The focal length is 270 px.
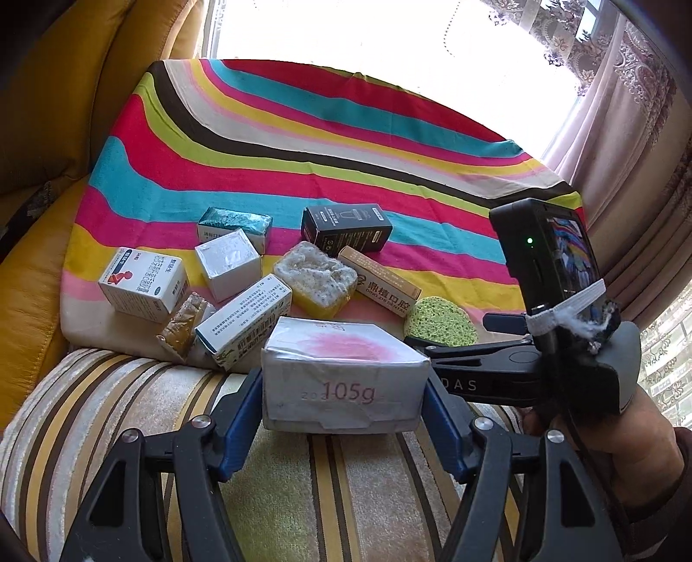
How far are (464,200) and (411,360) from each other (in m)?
0.473

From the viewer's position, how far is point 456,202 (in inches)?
17.19

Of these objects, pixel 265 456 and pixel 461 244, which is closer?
pixel 265 456

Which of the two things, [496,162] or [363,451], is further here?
[496,162]

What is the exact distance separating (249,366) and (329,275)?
0.308 feet

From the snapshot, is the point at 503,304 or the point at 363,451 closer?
the point at 363,451

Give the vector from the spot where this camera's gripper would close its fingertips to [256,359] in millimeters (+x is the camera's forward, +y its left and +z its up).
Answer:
(60, 63, -11)

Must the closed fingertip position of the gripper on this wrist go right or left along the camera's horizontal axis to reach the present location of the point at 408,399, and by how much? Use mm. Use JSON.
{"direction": "right", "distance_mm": 27}

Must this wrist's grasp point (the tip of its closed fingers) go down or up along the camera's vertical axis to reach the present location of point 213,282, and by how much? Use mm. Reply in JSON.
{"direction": "up", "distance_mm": 47}

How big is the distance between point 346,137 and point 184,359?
527mm

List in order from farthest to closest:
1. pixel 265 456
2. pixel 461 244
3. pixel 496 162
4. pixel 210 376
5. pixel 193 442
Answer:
pixel 496 162 > pixel 461 244 > pixel 210 376 > pixel 265 456 > pixel 193 442

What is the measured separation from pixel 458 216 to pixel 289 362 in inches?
16.29

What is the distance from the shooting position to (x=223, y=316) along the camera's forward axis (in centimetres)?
16.4

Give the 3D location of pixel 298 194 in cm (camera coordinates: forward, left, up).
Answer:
(32.0, 5.5, 13.4)

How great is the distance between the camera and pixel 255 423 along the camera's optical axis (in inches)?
3.55

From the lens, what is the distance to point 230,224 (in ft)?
0.733

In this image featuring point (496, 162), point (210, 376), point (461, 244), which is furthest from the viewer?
point (496, 162)

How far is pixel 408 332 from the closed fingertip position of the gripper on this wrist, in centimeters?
10.8

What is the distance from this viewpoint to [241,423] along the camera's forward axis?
78mm

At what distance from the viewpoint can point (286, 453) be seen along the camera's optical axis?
0.339 feet

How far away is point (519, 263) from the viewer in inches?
4.33

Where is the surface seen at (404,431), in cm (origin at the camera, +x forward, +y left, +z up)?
(10.2, -2.7, -5.6)

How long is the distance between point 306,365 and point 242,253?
5.48 inches

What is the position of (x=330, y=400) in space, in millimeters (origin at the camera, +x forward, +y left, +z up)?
(94, 4, -38)

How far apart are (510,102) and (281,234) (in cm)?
75.4

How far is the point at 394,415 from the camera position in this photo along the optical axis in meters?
0.100

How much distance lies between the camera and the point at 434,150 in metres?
0.557
